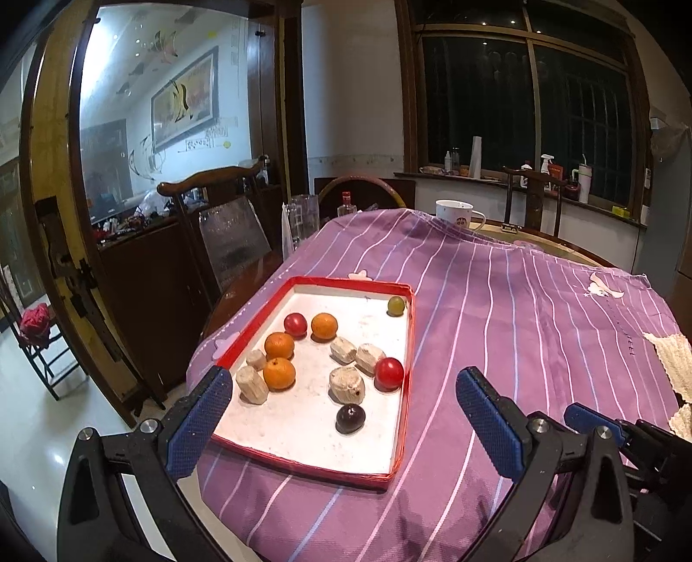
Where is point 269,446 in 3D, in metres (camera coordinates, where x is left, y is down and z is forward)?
(0.069, 0.143, 0.207)

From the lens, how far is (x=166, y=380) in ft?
3.571

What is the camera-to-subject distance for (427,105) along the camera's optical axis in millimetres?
1453

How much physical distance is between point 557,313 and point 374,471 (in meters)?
0.389

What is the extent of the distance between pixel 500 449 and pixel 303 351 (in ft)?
0.921

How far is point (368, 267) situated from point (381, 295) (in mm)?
109

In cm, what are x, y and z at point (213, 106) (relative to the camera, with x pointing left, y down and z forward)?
(76.9, -107.4, 114.2)

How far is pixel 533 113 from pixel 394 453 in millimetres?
1991

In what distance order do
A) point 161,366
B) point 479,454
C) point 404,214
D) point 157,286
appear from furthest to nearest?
1. point 161,366
2. point 157,286
3. point 404,214
4. point 479,454

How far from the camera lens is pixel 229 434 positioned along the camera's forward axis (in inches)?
8.49

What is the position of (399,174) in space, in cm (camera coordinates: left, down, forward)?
(-38.1, -80.1, 169.7)

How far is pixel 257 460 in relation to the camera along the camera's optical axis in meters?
0.194

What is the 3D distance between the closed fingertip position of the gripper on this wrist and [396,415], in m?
0.146

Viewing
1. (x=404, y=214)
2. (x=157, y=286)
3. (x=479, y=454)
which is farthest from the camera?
(x=157, y=286)

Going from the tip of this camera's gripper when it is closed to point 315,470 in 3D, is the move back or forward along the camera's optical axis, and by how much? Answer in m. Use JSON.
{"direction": "forward", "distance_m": 0.035}

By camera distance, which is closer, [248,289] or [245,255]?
[248,289]

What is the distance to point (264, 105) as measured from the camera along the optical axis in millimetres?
1372

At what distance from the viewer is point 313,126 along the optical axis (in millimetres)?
1787

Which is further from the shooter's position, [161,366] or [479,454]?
[161,366]

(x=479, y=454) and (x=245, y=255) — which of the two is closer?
(x=479, y=454)

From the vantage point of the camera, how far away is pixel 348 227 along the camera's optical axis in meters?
0.606

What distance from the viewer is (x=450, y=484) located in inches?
6.47

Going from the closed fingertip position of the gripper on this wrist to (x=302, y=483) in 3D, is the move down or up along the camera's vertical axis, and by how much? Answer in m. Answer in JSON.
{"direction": "down", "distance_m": 0.126}

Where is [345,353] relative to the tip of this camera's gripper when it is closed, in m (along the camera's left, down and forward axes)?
(-0.001, 0.037, 0.164)

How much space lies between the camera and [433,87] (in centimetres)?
137.2

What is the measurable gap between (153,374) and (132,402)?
9.94 inches

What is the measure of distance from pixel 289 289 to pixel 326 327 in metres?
0.135
